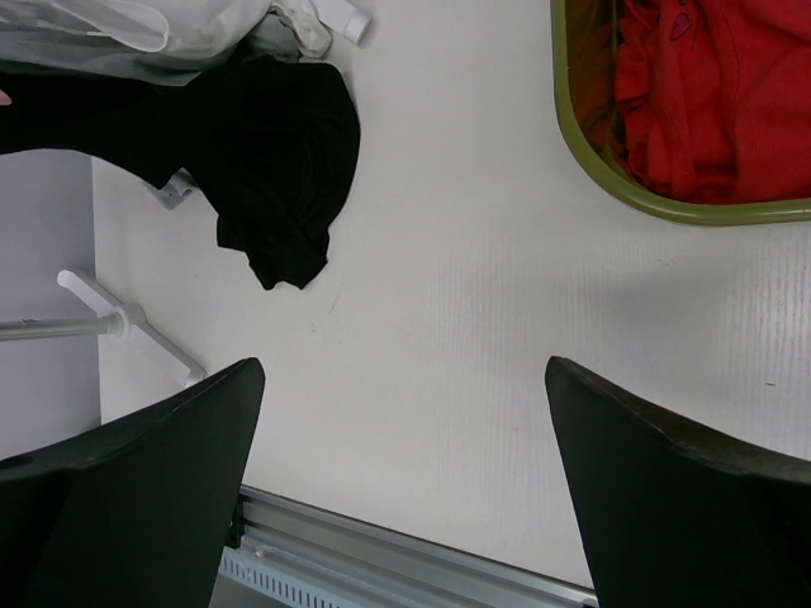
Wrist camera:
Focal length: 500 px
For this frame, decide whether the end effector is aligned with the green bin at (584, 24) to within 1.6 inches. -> No.
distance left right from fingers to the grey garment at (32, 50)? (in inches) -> 11.6 inches left.
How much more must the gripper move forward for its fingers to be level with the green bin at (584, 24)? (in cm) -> 20.4 centimeters.
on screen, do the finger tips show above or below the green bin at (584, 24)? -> Below.
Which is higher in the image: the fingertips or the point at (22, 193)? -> The point at (22, 193).
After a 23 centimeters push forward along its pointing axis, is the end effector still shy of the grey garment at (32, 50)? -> Yes.
